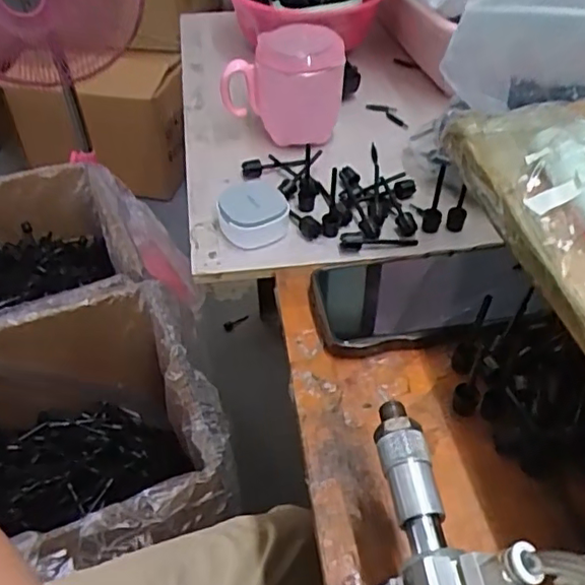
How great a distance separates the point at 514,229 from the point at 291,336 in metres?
0.174

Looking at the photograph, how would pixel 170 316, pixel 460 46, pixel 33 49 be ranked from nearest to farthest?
1. pixel 460 46
2. pixel 170 316
3. pixel 33 49

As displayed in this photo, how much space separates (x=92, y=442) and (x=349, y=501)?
650 millimetres

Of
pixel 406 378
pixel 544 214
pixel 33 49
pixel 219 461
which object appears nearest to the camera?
pixel 544 214

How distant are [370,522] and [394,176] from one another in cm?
30.8

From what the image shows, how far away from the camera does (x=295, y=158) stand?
56.9cm

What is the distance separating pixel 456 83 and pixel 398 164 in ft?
0.473

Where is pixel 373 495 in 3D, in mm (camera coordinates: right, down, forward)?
(46, 116, 349)

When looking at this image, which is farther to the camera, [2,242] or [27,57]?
[2,242]

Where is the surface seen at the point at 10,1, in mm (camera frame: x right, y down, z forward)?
(-432, -446, 938)

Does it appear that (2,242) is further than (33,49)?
Yes

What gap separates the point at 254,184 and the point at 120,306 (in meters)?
0.368

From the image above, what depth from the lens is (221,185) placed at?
54.0cm

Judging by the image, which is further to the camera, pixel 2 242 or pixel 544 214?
pixel 2 242

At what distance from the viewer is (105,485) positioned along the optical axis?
864 mm

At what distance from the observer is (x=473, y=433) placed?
375mm

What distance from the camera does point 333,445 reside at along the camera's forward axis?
0.372 metres

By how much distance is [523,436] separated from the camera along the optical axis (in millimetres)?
362

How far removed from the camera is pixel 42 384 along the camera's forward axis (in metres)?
0.842

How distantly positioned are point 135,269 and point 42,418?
26.6 centimetres

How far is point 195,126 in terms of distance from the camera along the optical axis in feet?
1.980

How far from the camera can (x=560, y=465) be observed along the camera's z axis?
350mm

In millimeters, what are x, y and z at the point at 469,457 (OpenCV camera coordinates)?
(106, 99, 366)
